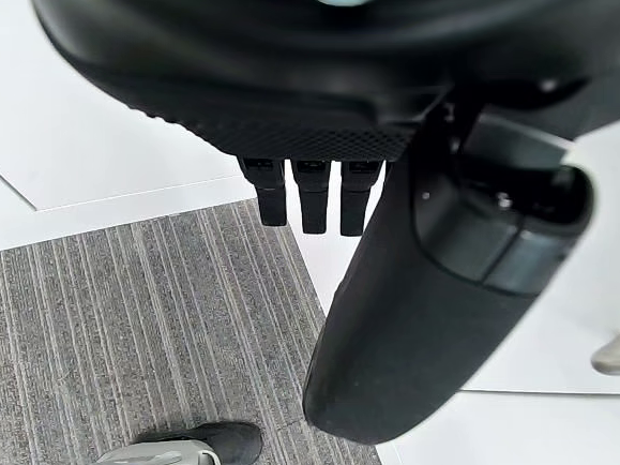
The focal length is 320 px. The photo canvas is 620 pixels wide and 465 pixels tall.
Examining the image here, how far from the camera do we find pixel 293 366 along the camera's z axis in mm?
574

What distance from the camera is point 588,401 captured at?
0.176 m

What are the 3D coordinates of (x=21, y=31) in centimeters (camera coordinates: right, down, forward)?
(-23.9, -16.6, 28.7)

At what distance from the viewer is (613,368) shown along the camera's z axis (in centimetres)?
13.9

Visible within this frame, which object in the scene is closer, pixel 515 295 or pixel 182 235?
pixel 515 295

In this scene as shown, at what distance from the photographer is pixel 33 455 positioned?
46.5 centimetres

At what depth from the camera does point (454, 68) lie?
4.4cm

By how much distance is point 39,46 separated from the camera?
303mm

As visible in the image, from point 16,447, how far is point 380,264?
2.218 ft

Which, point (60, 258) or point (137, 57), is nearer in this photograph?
point (137, 57)

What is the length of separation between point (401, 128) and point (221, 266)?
60.5 cm

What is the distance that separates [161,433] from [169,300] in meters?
0.213

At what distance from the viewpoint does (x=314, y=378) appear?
76mm

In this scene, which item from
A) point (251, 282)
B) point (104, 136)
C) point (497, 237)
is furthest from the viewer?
point (251, 282)

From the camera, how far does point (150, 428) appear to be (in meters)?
0.502

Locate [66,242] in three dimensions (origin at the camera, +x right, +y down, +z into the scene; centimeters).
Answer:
(-42.4, 1.9, 59.2)

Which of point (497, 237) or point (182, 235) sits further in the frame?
point (182, 235)

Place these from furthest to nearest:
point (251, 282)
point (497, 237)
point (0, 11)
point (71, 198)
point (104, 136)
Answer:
point (251, 282) > point (71, 198) > point (104, 136) > point (0, 11) > point (497, 237)

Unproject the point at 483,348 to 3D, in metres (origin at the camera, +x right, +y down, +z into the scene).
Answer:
(0.033, 0.022, 0.057)

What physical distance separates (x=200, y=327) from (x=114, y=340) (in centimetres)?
13.4

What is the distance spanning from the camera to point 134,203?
0.567 m

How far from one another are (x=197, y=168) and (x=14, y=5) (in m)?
0.279

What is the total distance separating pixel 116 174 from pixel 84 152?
2.26 inches
